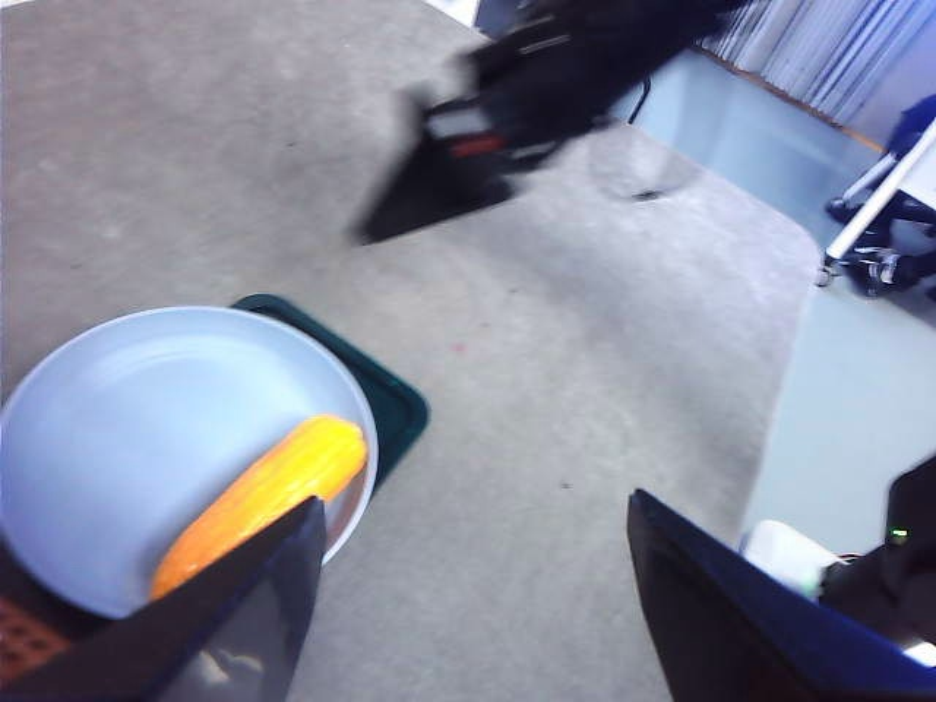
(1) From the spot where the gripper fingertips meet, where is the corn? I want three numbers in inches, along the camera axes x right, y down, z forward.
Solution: (-4.6, 2.0, 9.4)
